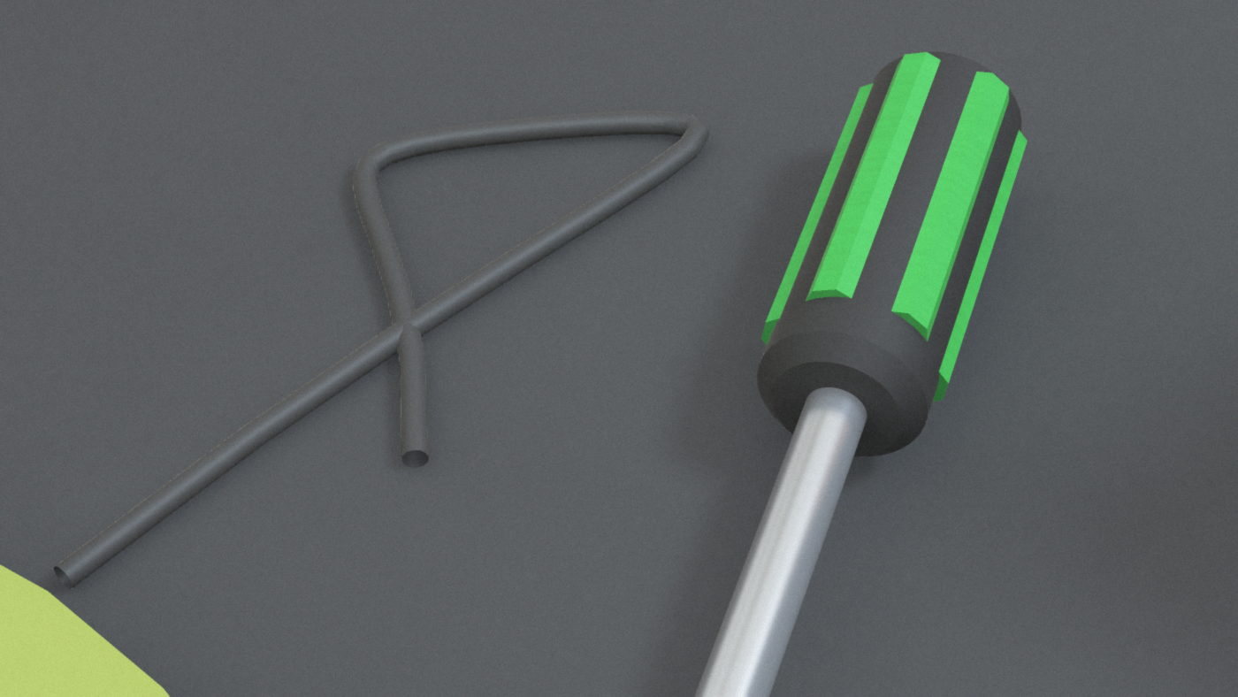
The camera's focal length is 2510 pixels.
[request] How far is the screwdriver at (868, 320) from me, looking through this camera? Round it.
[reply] Looking through the camera, the screwdriver at (868, 320) is about 35cm away.
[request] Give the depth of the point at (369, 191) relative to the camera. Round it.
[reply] The point at (369, 191) appears at a camera distance of 40cm.
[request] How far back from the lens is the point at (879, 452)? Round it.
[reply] The point at (879, 452) lies at roughly 36cm from the camera.
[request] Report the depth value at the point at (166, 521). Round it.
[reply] The distance from the camera to the point at (166, 521) is 35cm.
